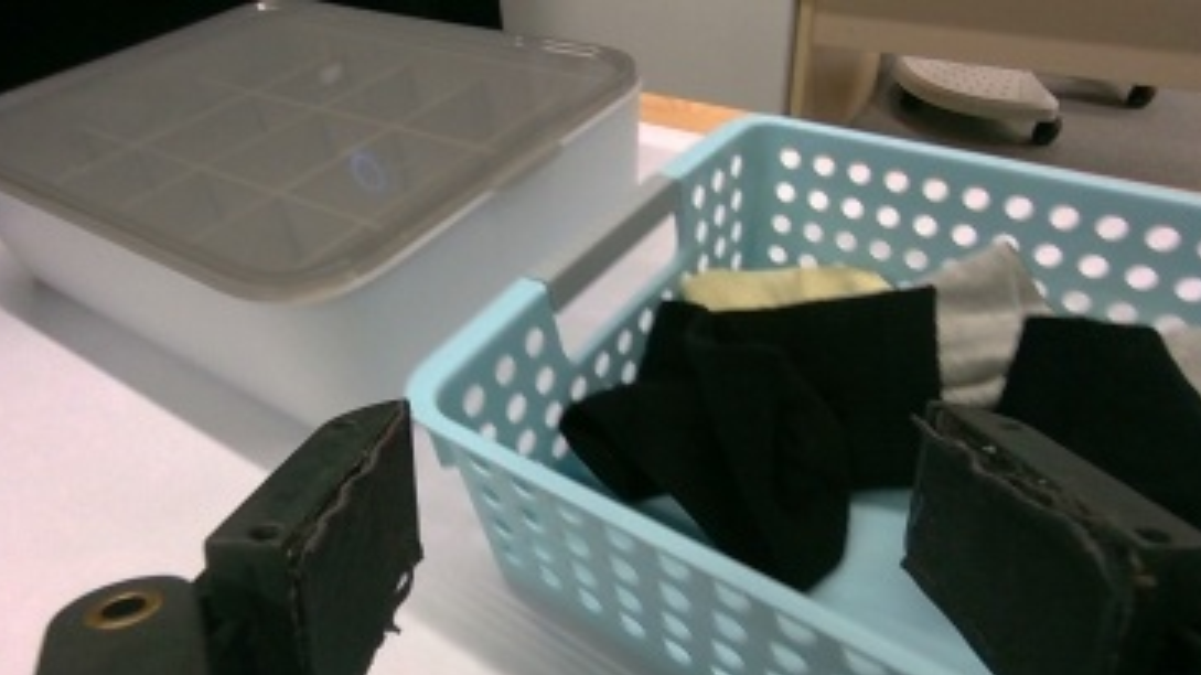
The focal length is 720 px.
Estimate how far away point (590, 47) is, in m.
0.375
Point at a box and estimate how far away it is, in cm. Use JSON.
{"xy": [282, 213], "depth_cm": 32.4}
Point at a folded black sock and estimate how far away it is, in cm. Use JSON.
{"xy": [762, 438], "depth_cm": 22.4}
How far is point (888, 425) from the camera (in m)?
0.244
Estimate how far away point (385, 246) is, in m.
0.251
